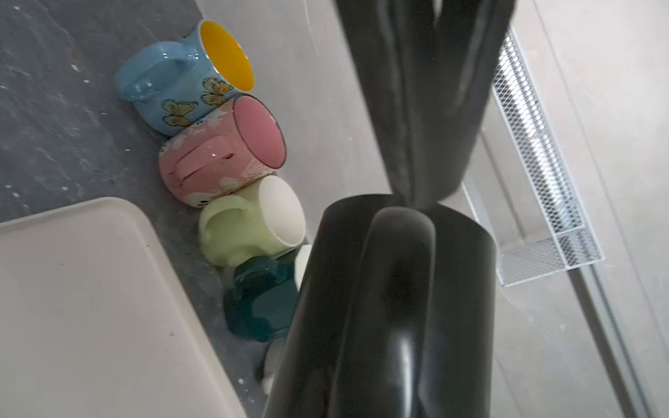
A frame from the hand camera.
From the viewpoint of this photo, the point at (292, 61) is 611 millimeters away.
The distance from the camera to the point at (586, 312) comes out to 566 millimeters.
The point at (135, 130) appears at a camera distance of 405 millimeters.
